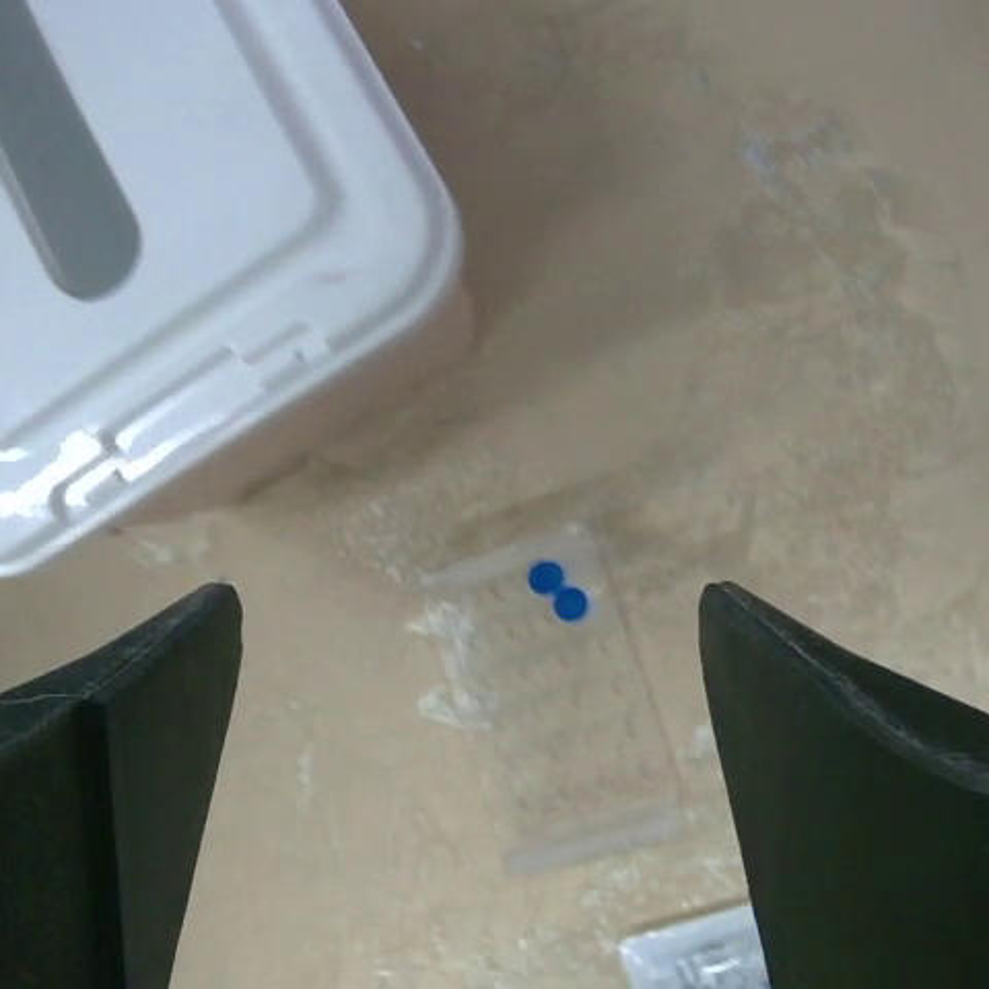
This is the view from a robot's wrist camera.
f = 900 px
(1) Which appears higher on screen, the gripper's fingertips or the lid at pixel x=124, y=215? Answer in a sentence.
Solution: The lid at pixel x=124, y=215 is higher in the image.
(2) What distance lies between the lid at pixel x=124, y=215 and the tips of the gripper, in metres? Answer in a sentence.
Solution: The separation between the fingertips and the lid measures 0.214 m.
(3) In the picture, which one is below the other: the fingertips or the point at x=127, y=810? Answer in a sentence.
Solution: In the picture, the point at x=127, y=810 is below the fingertips.
